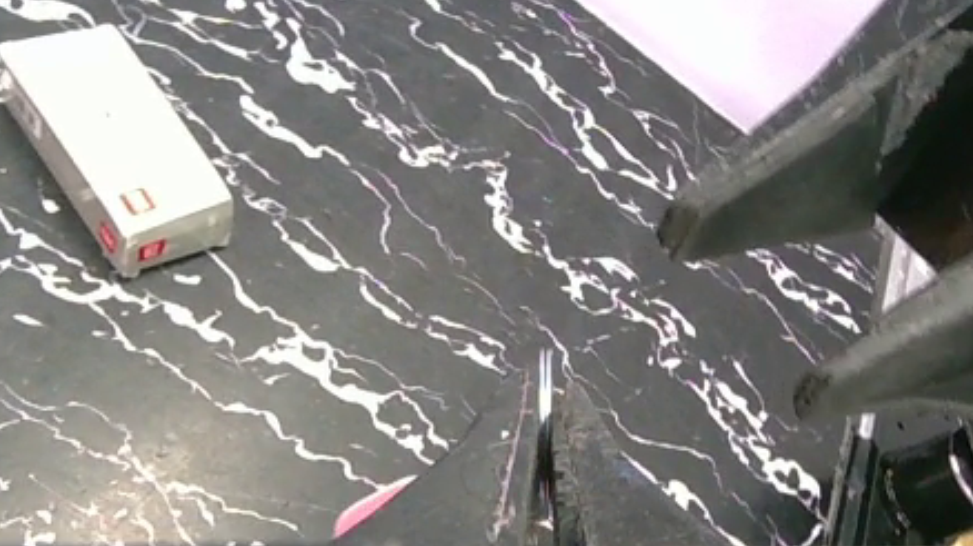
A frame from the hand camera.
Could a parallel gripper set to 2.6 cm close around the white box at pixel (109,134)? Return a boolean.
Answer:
false
